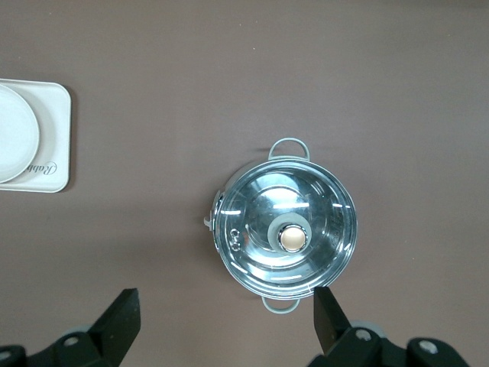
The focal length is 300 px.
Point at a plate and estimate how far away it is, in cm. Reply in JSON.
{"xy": [19, 128], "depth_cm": 58.8}
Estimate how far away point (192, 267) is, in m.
0.628
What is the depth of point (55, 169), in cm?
59.7
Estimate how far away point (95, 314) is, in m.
0.626
